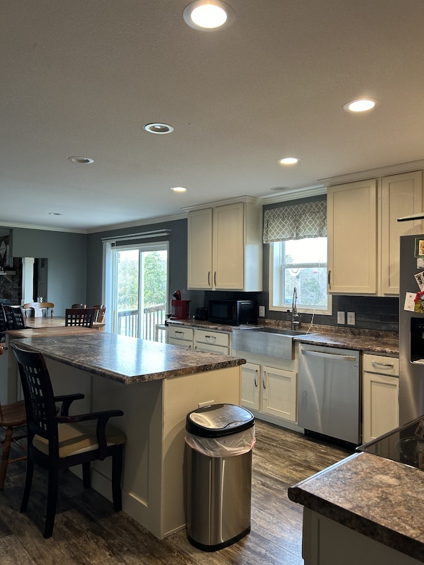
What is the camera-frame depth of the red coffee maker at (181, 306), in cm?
554.7
